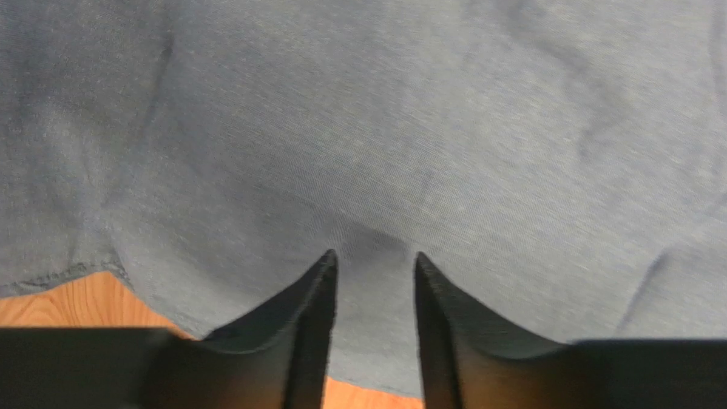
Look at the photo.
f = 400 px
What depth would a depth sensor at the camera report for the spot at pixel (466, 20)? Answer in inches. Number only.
5.7
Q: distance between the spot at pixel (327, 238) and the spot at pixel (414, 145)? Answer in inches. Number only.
2.2
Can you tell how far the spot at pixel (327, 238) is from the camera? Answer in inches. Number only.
7.1
